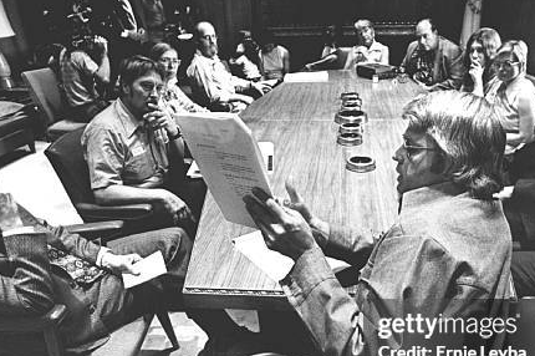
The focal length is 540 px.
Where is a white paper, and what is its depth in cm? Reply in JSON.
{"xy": [271, 257], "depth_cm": 150.6}
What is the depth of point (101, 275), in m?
1.80
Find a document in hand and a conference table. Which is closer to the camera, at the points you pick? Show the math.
Document in hand: at (225, 159), depth ≈ 123.5 cm
Conference table: at (311, 178), depth ≈ 213.0 cm
Depths: 123.5 < 213.0
Closer to the camera: document in hand
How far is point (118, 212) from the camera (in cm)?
206.5
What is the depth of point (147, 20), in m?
6.13
